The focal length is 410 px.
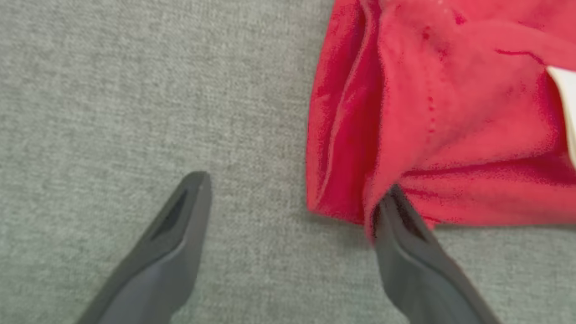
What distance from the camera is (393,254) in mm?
82

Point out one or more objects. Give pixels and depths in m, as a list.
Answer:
- jersey (496, 43): 0.117 m

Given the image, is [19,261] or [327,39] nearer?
[19,261]

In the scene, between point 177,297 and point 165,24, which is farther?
point 165,24

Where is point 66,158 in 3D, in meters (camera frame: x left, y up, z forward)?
(0.054, 0.001, 0.097)

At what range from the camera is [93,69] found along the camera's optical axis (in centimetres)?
10.5

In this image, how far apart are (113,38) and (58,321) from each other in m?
0.072

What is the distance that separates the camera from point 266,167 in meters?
0.110

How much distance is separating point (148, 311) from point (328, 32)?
90 mm

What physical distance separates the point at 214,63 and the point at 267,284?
6.1 cm

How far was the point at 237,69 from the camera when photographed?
0.379 feet

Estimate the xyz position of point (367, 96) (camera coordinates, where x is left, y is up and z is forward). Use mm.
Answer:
(-20, 17, 104)

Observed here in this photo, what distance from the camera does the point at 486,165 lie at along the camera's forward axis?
11.5 centimetres

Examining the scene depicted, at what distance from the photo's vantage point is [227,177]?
10.6 cm

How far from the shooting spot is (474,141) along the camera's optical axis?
0.355 ft

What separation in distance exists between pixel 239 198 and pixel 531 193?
8.2 cm

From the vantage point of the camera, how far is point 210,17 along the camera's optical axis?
0.388ft
